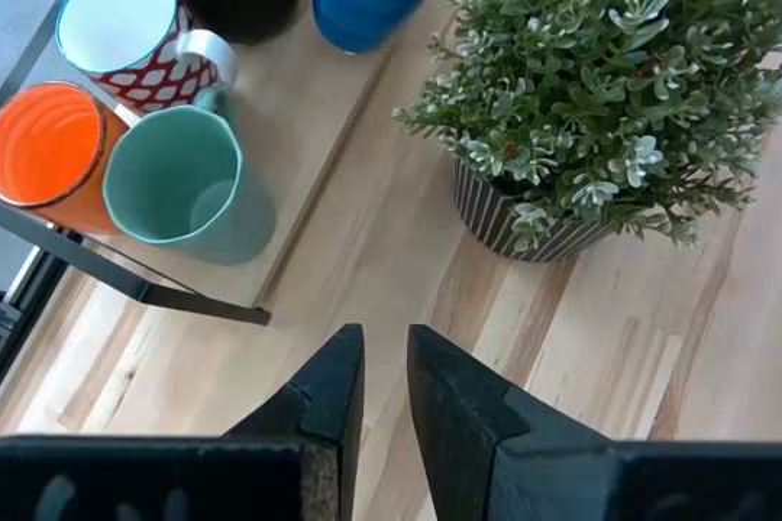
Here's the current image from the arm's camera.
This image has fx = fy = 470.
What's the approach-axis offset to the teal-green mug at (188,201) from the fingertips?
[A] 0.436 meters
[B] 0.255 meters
[B] 0.255 meters
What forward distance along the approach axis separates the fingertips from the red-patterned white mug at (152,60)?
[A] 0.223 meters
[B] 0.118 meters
[A] 0.223 meters
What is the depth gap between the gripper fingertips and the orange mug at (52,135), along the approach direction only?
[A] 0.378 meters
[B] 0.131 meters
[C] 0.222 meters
[C] 0.222 meters
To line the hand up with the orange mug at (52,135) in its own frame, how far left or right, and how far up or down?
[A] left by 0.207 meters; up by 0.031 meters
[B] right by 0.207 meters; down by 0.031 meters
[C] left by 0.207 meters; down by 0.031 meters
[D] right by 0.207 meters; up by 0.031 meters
[A] left by 0.207 meters; up by 0.031 meters
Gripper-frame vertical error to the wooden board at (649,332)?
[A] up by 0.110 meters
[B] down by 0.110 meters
[B] down by 0.110 meters
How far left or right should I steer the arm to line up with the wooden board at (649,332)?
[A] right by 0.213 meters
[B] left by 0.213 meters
[A] right by 0.213 meters
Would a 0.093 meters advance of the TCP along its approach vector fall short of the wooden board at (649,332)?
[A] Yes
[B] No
[A] Yes
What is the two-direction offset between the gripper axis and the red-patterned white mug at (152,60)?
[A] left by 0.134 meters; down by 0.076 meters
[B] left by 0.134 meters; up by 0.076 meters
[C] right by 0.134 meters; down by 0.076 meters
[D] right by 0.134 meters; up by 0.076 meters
[B] left by 0.134 meters; up by 0.076 meters
